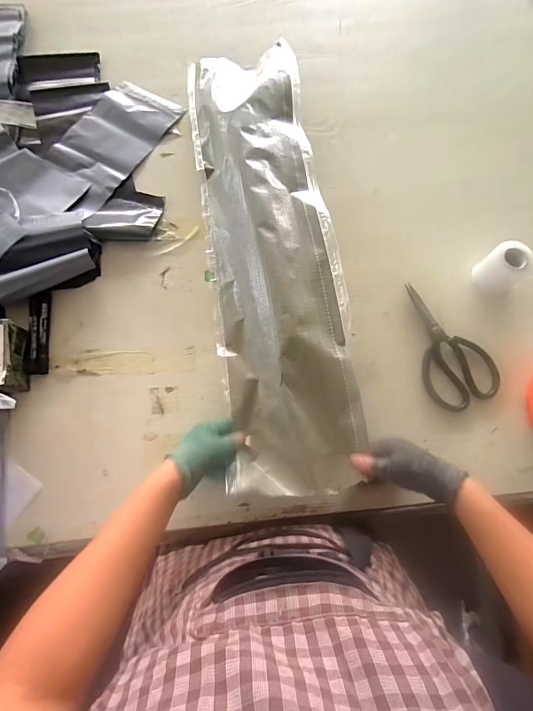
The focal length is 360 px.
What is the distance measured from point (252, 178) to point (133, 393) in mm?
398

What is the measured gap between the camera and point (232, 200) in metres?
0.61

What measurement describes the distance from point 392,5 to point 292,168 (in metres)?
0.60

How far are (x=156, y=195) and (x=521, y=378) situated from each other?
702 millimetres

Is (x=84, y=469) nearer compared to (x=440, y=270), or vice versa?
(x=84, y=469)

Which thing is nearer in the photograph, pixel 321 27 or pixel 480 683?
pixel 480 683

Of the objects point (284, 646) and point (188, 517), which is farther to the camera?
point (188, 517)

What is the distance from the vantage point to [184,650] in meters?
0.23

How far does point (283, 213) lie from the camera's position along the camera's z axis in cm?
58.7

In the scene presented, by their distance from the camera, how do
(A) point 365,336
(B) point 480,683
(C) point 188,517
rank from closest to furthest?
1. (B) point 480,683
2. (C) point 188,517
3. (A) point 365,336

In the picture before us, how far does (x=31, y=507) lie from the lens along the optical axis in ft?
1.73

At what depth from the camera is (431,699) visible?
0.655 feet

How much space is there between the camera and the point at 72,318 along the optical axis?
0.60 meters

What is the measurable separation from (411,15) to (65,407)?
1.12 m

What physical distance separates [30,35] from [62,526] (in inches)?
39.53

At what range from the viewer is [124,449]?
0.55 metres

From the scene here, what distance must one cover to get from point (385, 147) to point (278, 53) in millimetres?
288

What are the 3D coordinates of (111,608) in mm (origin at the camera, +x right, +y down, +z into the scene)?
(-146, 239, 342)

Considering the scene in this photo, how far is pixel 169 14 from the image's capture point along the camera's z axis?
0.82m

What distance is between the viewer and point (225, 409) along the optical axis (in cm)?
54.2

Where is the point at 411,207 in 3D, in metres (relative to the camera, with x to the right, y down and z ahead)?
(0.274, -0.279, 0.687)

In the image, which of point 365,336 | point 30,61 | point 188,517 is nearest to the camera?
point 188,517

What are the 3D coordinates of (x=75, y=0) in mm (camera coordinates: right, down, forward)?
(-434, -805, 824)
